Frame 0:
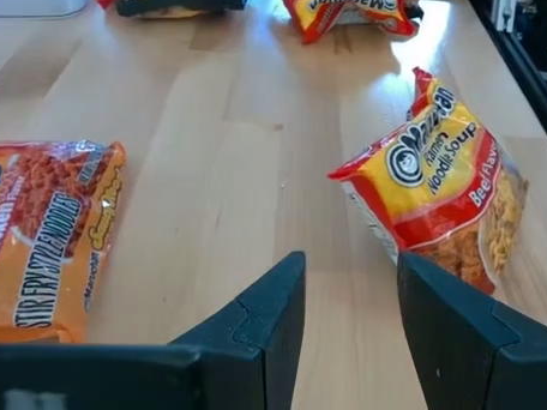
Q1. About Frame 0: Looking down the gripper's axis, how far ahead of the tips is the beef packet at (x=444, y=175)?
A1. Roughly 0.111 meters ahead of the tips.

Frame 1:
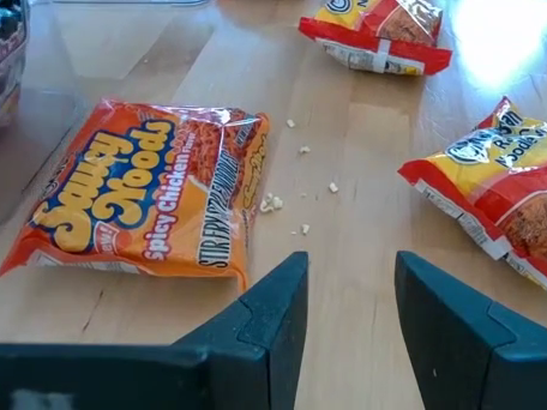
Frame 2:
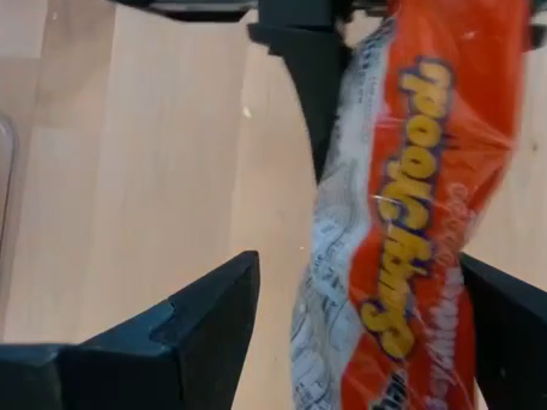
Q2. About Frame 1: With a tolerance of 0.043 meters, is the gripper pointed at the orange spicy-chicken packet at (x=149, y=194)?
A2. no

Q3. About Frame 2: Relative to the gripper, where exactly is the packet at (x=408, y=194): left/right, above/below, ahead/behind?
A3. Go 0.009 meters right, 0.029 meters up and 0.022 meters back.

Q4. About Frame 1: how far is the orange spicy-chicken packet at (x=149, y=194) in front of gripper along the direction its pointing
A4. The orange spicy-chicken packet at (x=149, y=194) is 0.085 meters ahead.

